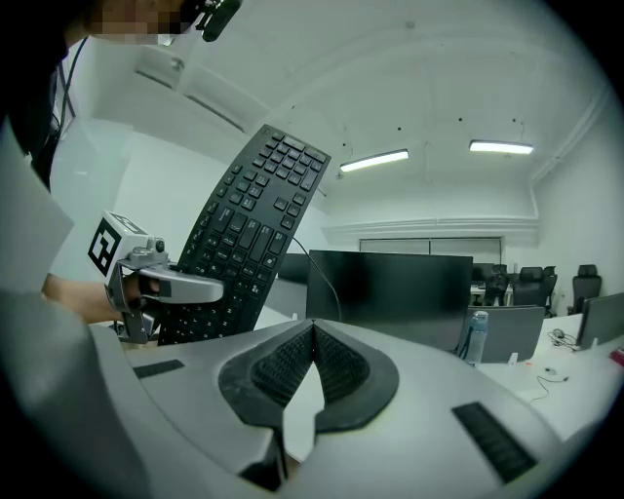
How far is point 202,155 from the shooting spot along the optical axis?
68.03 inches

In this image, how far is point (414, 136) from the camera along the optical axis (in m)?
2.01

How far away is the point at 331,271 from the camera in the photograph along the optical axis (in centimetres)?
55.8

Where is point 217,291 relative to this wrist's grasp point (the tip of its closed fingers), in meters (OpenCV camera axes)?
(-0.105, -0.002, 0.042)

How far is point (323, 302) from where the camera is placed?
0.56 metres

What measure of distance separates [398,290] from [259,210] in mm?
498

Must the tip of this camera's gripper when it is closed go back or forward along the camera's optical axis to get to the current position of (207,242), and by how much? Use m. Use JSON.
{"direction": "forward", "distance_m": 0.054}

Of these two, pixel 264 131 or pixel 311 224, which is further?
pixel 311 224

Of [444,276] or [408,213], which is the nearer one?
[444,276]

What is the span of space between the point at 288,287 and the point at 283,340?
98.9cm

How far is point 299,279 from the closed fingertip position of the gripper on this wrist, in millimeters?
1069

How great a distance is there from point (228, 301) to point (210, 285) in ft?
0.11

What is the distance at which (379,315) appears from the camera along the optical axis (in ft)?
1.57

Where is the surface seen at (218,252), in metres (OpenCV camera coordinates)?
(-0.119, 0.007, 0.164)

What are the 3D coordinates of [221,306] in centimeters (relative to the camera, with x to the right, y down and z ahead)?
(-11.7, 7.5, 16.0)

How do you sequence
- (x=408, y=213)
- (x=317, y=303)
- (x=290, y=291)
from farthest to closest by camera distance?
(x=408, y=213), (x=290, y=291), (x=317, y=303)

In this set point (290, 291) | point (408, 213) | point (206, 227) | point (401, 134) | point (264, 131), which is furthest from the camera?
point (408, 213)

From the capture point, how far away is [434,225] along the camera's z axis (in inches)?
103.80

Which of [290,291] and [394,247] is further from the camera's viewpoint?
[394,247]

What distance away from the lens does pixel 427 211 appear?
2713 mm

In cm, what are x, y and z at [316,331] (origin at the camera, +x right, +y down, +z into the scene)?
(0.1, 6.1, 9.7)

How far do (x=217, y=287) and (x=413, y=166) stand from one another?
3.92 meters

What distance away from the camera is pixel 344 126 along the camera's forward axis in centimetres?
217.7

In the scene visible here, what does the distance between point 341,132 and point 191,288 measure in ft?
10.46

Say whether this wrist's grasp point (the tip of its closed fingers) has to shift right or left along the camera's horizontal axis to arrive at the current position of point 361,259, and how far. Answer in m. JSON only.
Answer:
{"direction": "right", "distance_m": 0.176}

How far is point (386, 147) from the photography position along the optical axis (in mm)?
2463

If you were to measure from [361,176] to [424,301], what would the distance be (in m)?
3.73
